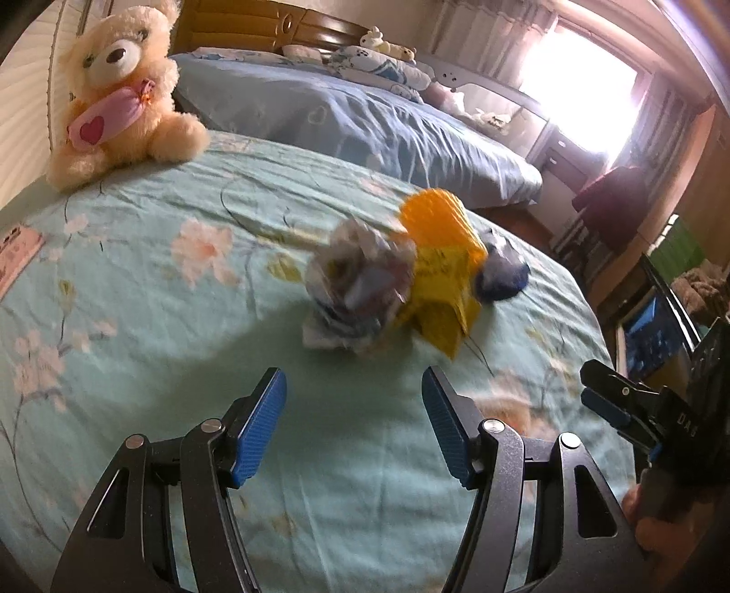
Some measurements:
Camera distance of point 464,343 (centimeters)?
The depth is 19.5 cm.
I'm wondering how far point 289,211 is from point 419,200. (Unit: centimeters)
Roughly 11.4 cm.
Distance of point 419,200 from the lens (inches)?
Approximately 9.1 in.
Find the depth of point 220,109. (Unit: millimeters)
573 mm or so.
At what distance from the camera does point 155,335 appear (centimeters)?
The camera is 12.6 cm from point 155,335.
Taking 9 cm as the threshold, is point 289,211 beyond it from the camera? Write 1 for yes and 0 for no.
1
